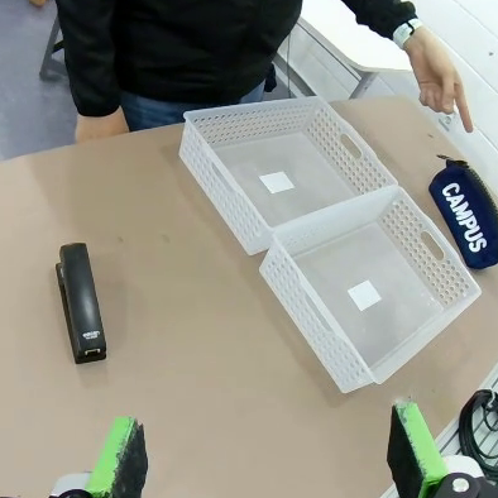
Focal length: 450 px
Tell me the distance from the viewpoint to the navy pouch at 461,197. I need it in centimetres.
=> Around 76.0 centimetres.
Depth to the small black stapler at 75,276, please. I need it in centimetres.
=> Close to 42.7 centimetres.
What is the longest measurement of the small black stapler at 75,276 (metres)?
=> Estimated 0.119 metres.
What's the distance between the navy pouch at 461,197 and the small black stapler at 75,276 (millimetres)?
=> Best guess: 674 millimetres.
